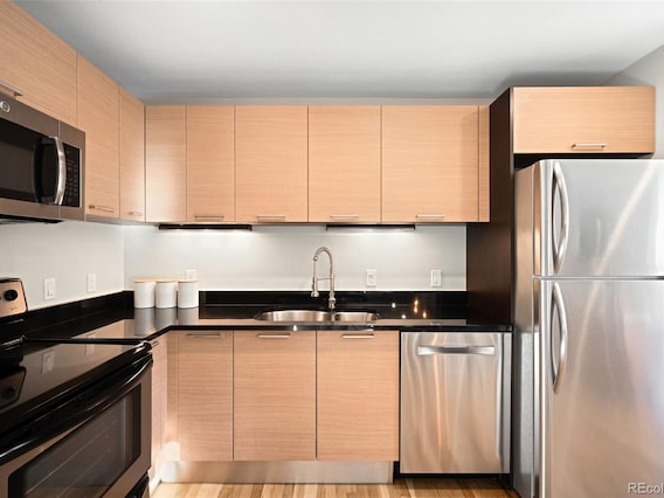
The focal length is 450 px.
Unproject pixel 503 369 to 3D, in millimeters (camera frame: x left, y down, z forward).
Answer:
(-901, 636, 2384)

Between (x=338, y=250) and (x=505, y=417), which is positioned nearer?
(x=505, y=417)

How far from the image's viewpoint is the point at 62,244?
2.36 meters

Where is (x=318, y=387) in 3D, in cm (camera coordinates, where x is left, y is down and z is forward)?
(7, 74, 243)

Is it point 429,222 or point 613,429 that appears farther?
point 429,222

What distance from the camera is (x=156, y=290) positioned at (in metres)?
2.84

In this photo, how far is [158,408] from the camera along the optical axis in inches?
90.6

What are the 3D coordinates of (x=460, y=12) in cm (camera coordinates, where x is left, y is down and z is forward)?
(-55, -102, 195)

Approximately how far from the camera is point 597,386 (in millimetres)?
2130

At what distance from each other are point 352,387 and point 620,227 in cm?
152

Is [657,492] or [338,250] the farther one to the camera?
[338,250]

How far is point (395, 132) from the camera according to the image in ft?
8.82

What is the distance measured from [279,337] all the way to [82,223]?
4.27 ft

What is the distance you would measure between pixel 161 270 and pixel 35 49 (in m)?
1.63

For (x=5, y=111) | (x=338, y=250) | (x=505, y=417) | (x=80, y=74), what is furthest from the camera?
(x=338, y=250)

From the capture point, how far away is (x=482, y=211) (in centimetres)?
268

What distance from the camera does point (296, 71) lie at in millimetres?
2583

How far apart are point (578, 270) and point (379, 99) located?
1.66 metres

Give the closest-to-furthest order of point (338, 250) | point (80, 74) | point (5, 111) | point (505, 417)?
1. point (5, 111)
2. point (80, 74)
3. point (505, 417)
4. point (338, 250)

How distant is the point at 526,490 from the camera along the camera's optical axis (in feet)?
7.42

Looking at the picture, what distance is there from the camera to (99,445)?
1.45 m

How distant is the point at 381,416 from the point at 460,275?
1130 mm

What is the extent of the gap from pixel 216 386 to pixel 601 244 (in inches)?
80.5
